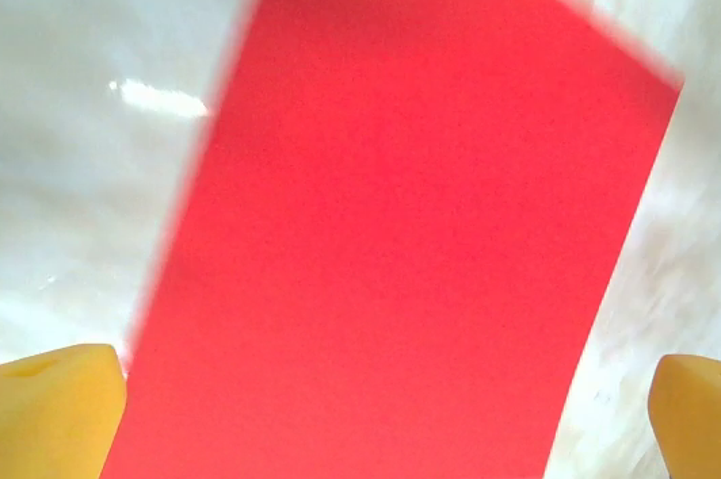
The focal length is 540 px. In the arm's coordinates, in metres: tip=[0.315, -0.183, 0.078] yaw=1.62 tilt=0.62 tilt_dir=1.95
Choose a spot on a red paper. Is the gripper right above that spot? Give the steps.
Red paper: pixel (427, 163)
Spot straight below the gripper: (252, 251)
Offset right in the picture ≈ 0.058 m
Offset up in the picture ≈ 0.018 m
Picture right, in the arm's axes = (cos(yaw), sin(yaw)) = (cos(1.62), sin(1.62)) = (-0.049, 0.999)
Picture up, in the arm's axes = (-sin(yaw), cos(yaw)) = (-0.999, -0.049)
Move = offset right × picture right + offset up × picture up = 0.058 × (-0.049, 0.999) + 0.018 × (-0.999, -0.049) = (-0.021, 0.057) m
Goal = tip + move = (0.315, -0.183) + (-0.021, 0.057) = (0.294, -0.126) m
Length of the move = √((-0.021)² + 0.057²) = 0.061 m
Lined up (within 0.02 m)? 0.061 ≥ 0.02, so no
